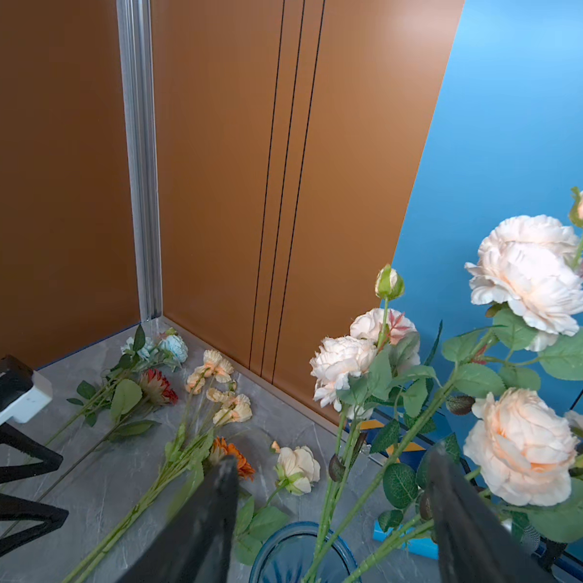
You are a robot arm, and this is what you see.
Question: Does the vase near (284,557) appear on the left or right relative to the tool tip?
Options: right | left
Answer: left

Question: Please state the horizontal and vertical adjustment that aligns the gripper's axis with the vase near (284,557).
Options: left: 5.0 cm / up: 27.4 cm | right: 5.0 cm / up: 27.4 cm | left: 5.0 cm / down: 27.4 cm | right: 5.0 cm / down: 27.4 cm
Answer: left: 5.0 cm / down: 27.4 cm

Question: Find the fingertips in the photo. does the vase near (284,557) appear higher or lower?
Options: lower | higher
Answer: lower

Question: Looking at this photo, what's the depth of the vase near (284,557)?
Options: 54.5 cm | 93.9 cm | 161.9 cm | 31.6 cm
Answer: 31.6 cm

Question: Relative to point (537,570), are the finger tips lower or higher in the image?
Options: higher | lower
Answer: higher

